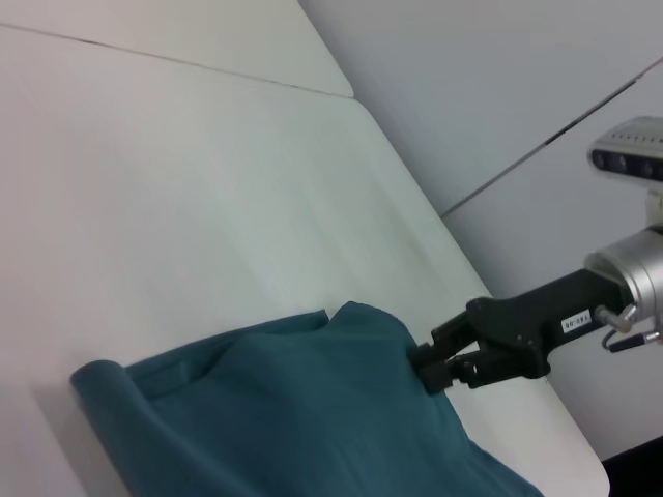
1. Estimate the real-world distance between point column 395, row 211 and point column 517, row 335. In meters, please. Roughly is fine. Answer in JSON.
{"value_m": 0.32}
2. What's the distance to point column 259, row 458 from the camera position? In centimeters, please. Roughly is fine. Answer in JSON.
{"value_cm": 35}
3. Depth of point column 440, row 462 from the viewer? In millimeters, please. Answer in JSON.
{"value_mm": 445}
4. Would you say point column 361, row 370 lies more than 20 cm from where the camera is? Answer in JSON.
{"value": true}
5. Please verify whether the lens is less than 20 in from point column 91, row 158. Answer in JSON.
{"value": true}
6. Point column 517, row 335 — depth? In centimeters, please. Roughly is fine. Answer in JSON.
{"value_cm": 45}
